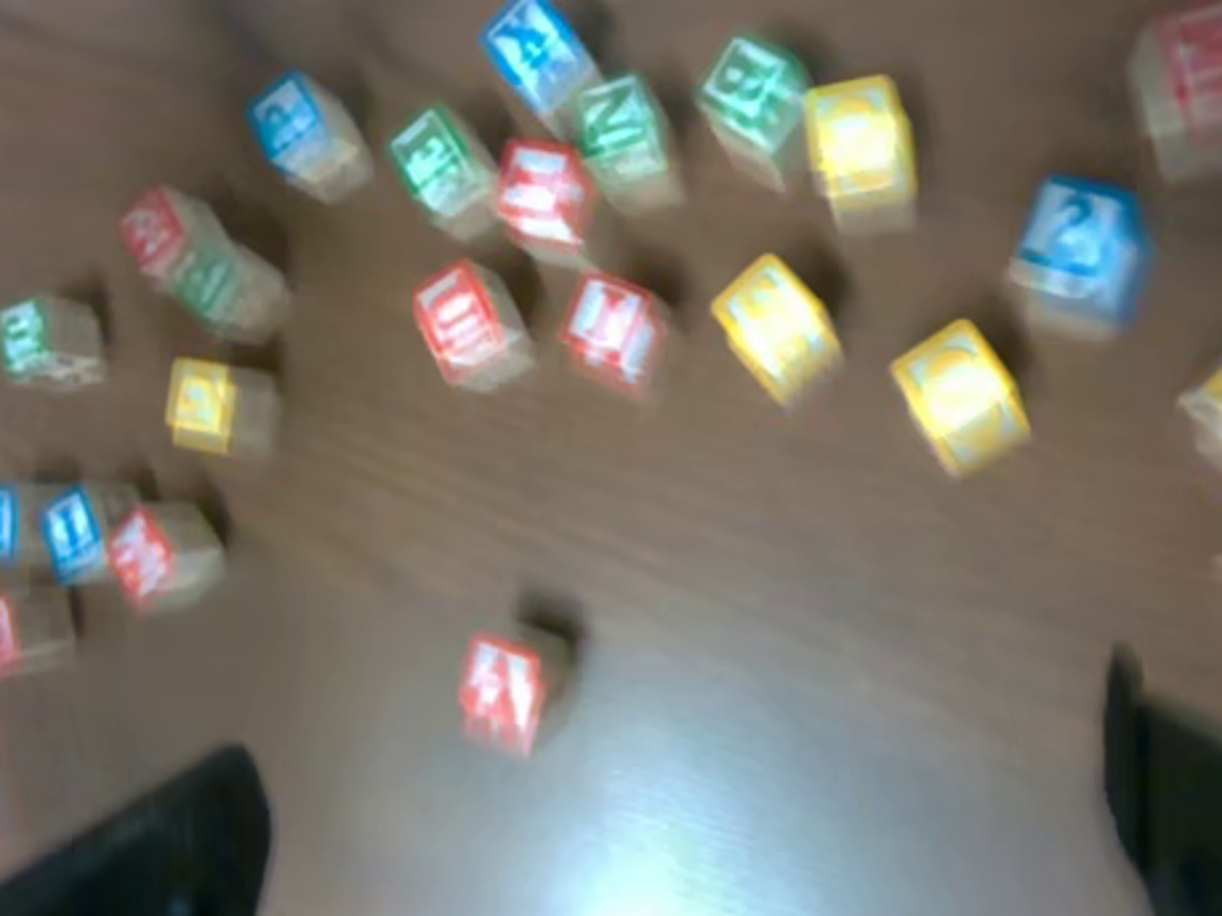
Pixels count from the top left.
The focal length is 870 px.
Edge to edge, how wide is the block at (770, 318)? (in mm) -> 33 millimeters.
For a 20 millimeters opening, is the red-faced cube at (611, 334) narrow enough? -> No.
Report the depth value at the block at (770, 318). (in mm) -> 306 millimeters.
